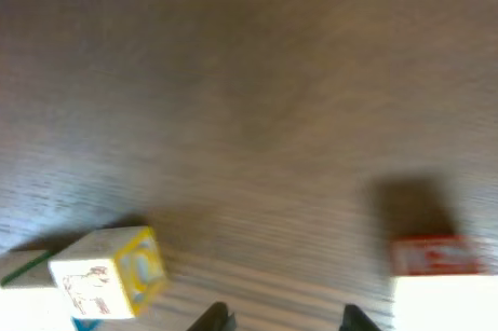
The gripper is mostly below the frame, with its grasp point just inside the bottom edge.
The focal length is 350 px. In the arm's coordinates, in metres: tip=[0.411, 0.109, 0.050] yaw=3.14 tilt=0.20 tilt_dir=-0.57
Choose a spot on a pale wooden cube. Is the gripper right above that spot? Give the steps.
Pale wooden cube: pixel (40, 307)
Where the gripper would land: (306, 230)
Gap right in the picture ≈ -0.112 m
Gap up in the picture ≈ -0.033 m
Picture right, in the arm's axes = (cos(yaw), sin(yaw)) = (cos(3.14), sin(3.14)) = (-1.000, 0.002)
Picture up, in the arm's axes = (-sin(yaw), cos(yaw)) = (-0.002, -1.000)
Move = gap right * picture right + gap up * picture up = -0.112 * (-1.000, 0.002) + (-0.033) * (-0.002, -1.000) = (0.112, 0.033) m
Target = tip + move = (0.411, 0.109) + (0.112, 0.033) = (0.523, 0.142) m
Length of the move = sqrt(0.112^2 + 0.033^2) = 0.117 m
Lined up (within 0.02 m)? 0.117 >= 0.02, so no
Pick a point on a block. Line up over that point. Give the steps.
Block: pixel (107, 270)
Where the gripper would land: (306, 230)
Gap right in the picture ≈ -0.076 m
Gap up in the picture ≈ -0.010 m
Picture right, in the arm's axes = (cos(yaw), sin(yaw)) = (cos(3.14), sin(3.14)) = (-1.000, 0.002)
Picture up, in the arm's axes = (-sin(yaw), cos(yaw)) = (-0.002, -1.000)
Move = gap right * picture right + gap up * picture up = -0.076 * (-1.000, 0.002) + (-0.010) * (-0.002, -1.000) = (0.076, 0.010) m
Target = tip + move = (0.411, 0.109) + (0.076, 0.010) = (0.487, 0.119) m
Length of the move = sqrt(0.076^2 + 0.010^2) = 0.077 m
Lined up already (within 0.02 m)? 0.077 >= 0.02, so no
